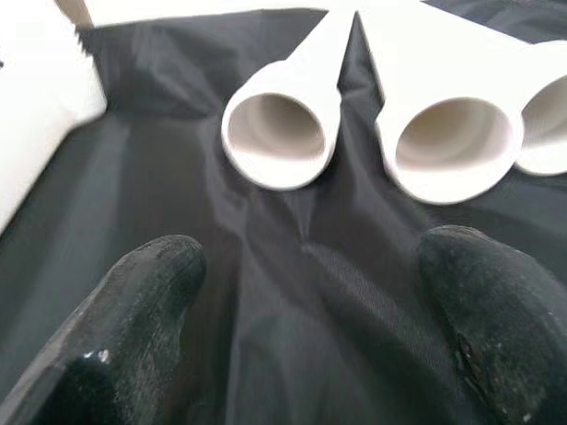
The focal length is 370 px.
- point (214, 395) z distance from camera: 95 mm
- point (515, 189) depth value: 151 mm
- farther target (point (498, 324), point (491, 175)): point (491, 175)
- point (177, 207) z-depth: 163 mm
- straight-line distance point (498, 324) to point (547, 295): 11 mm
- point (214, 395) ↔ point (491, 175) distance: 124 mm
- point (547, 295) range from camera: 62 mm
